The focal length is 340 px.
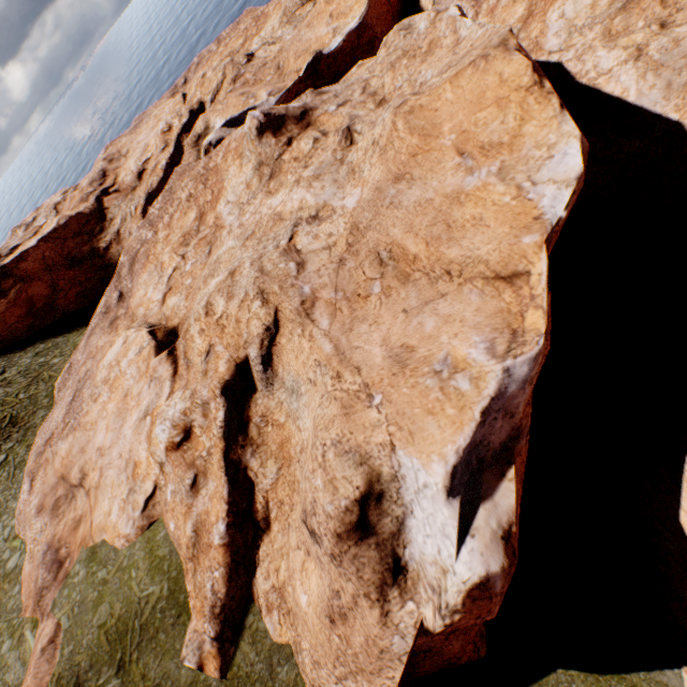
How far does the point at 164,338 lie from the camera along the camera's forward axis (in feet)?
77.7

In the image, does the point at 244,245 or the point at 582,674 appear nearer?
the point at 582,674

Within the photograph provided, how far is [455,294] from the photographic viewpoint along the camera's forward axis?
1406 cm

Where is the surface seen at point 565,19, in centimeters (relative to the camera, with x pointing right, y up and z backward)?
(1539, 2247, -2384)

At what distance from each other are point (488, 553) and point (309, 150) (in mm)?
26157

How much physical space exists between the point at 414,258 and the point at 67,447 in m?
25.3

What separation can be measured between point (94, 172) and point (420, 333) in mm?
58363

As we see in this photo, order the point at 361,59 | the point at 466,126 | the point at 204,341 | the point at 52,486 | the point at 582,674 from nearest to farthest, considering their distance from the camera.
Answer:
1. the point at 582,674
2. the point at 466,126
3. the point at 204,341
4. the point at 52,486
5. the point at 361,59

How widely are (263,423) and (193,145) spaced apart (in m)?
32.6

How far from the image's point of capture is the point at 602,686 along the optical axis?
1070 centimetres

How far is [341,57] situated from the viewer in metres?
34.2

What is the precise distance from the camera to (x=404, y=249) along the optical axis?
16.3 meters

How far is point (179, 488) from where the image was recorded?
55.3ft

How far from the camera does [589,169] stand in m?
21.0

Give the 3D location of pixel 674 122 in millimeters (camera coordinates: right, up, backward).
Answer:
(18046, 12021, -18719)

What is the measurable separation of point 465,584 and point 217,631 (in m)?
11.5

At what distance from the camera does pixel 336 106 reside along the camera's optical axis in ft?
87.2

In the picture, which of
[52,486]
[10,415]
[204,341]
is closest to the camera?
[204,341]

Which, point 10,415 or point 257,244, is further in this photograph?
point 10,415

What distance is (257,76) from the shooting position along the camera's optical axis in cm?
3991

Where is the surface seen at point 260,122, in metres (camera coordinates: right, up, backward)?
(-6.45, 17.11, -26.64)

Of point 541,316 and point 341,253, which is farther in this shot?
point 341,253

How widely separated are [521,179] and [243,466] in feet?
57.3
